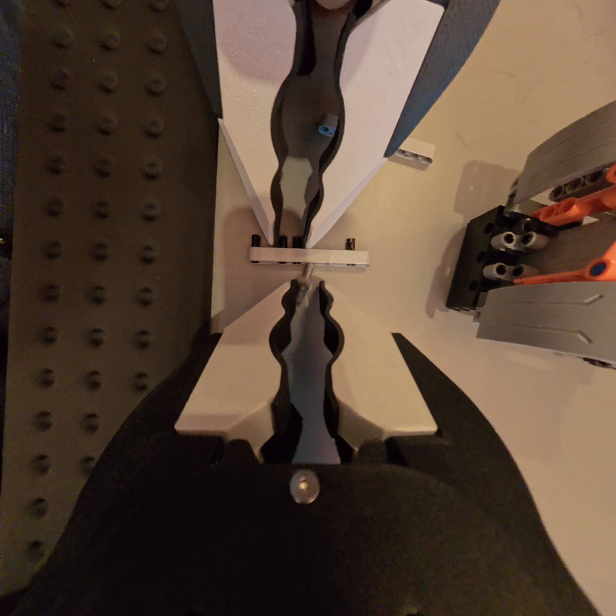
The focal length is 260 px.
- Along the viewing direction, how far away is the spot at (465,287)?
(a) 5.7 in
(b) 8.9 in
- a
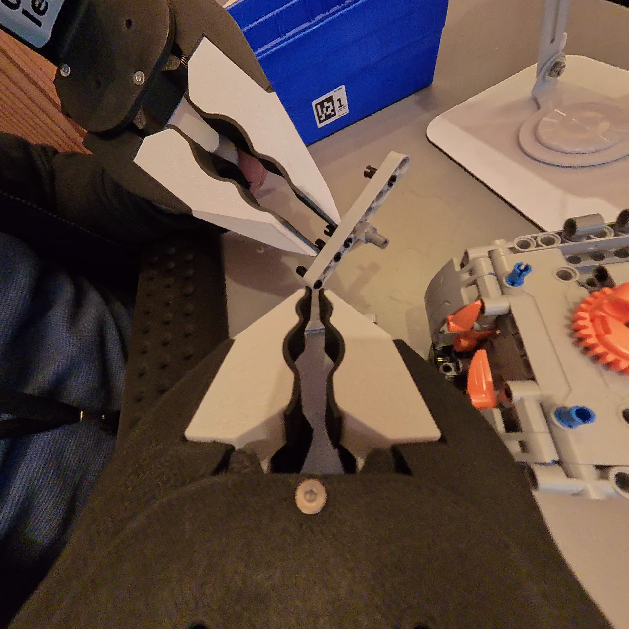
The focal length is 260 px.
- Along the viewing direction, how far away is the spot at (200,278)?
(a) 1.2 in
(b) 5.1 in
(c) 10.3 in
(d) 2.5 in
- c
